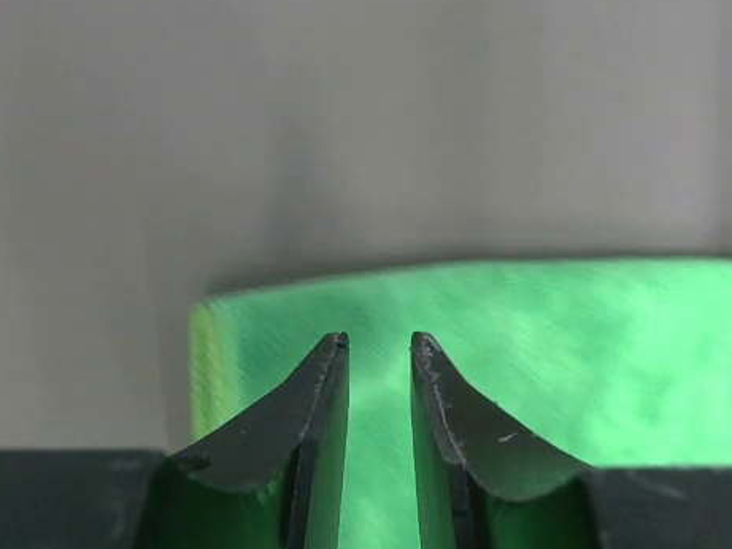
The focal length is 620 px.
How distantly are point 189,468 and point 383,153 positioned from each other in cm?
13.1

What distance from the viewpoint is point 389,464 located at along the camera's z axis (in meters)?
0.197

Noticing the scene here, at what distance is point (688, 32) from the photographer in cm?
22.1

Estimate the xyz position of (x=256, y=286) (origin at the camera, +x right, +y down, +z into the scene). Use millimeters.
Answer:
(-31, 3, 177)

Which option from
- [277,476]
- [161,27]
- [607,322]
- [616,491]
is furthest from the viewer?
[607,322]

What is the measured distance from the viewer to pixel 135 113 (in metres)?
0.161

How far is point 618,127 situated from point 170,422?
175 mm

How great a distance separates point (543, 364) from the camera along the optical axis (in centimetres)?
21.3

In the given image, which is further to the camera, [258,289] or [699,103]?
[699,103]

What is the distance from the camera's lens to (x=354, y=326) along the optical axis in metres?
0.186

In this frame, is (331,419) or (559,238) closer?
(331,419)

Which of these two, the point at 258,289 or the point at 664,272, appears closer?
the point at 258,289

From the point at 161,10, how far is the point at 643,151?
16.6 cm

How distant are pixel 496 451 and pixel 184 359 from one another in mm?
114

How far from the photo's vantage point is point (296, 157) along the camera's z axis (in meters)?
0.177

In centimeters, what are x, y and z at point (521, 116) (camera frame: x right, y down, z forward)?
(5.1, -5.1, 20.1)

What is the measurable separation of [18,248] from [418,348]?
10.3 cm

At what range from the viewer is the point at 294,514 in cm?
5.8

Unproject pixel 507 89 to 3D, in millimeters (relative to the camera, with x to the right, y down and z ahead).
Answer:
(45, -59, 198)

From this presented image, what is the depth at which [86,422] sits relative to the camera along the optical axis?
0.542 feet

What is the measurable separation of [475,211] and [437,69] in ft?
0.151

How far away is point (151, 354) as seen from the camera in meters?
0.169

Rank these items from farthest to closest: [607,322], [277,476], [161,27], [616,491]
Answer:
[607,322], [161,27], [277,476], [616,491]
